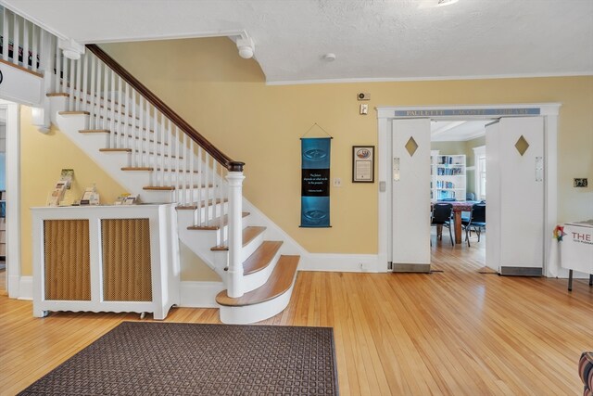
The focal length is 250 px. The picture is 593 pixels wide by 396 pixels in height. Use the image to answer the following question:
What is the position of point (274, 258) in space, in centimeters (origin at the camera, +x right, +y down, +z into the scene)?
(-27, 74, 309)

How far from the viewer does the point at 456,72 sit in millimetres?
3365

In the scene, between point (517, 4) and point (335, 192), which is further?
point (335, 192)

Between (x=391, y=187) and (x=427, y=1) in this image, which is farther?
(x=391, y=187)

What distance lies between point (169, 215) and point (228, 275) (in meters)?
0.82

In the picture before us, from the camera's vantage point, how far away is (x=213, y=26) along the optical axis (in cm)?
241

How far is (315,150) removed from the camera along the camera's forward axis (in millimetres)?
3574

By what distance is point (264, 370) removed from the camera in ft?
5.43

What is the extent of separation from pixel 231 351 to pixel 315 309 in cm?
92

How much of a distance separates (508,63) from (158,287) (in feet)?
15.2

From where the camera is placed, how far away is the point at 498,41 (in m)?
2.64

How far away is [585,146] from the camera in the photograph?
3.37 m

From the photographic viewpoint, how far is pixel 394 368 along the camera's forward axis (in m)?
1.68

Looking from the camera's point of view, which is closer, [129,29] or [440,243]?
[129,29]

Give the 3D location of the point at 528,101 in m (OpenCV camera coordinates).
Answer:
(3.13, -1.30, 3.41)

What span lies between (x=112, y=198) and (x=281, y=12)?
2.47m

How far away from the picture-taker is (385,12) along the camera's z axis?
2.20 m

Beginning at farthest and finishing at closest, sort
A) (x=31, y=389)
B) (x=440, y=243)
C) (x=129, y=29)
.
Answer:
1. (x=440, y=243)
2. (x=129, y=29)
3. (x=31, y=389)

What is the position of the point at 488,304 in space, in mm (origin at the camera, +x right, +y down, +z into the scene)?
(1976, 1095, 2602)

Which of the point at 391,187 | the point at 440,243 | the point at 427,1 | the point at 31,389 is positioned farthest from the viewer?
the point at 440,243

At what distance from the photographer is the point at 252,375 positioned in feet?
5.30

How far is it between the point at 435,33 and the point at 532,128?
2.11 meters

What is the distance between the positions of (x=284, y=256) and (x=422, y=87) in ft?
9.93
